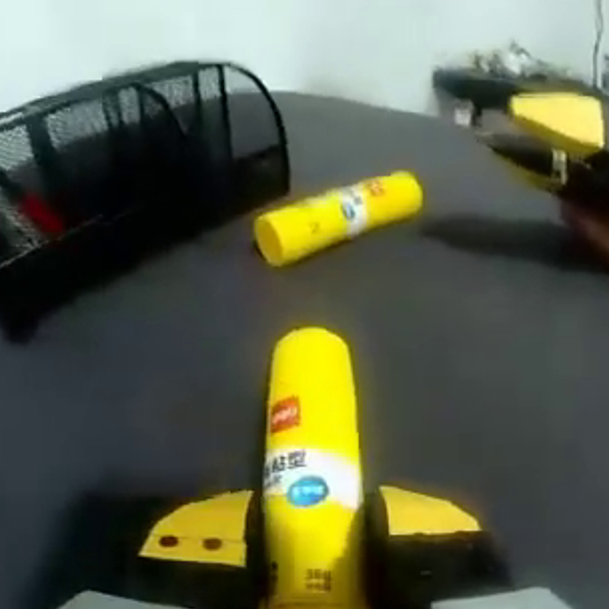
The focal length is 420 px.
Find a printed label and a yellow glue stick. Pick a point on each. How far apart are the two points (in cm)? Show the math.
Printed label: pixel (283, 415), depth ≈ 13.0 cm
Yellow glue stick: pixel (291, 233), depth ≈ 22.5 cm
Offset across the image ≈ 7.3 cm
Depth offset = 22.5 − 13.0 = 9.5 cm
Straight-line distance = √(offset across the image² + depth offset²) = √(7.3² + 9.5²) = 12.0 cm
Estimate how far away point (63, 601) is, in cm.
9.4
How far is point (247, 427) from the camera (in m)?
0.15
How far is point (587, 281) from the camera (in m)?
0.22
